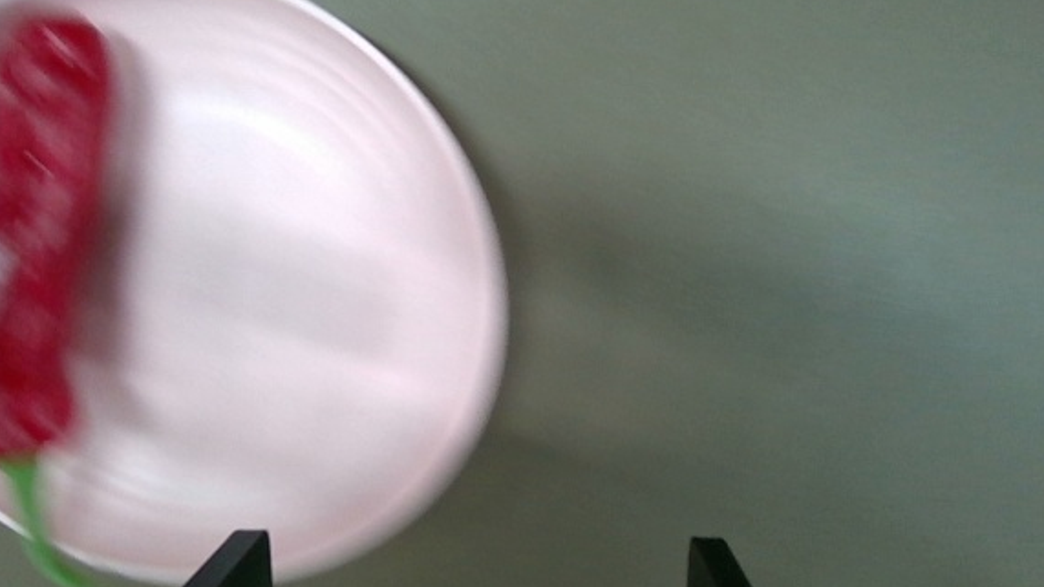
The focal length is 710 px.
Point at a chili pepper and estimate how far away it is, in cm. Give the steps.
Position in the image: (19, 275)
Opposite edges: (5, 471), (33, 17)
Size in pixels = sqrt((33 - 5)^2 + (471 - 17)^2) = 455 px
Real size: about 13.7 cm
Distance from the camera = focal length * real size / size in pixels = 710 * 13.7 / 455 = 21.4 cm
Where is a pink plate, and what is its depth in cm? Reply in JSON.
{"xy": [339, 282], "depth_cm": 23.8}
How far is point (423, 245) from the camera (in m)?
0.232
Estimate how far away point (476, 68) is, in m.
0.227
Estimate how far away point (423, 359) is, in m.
0.240
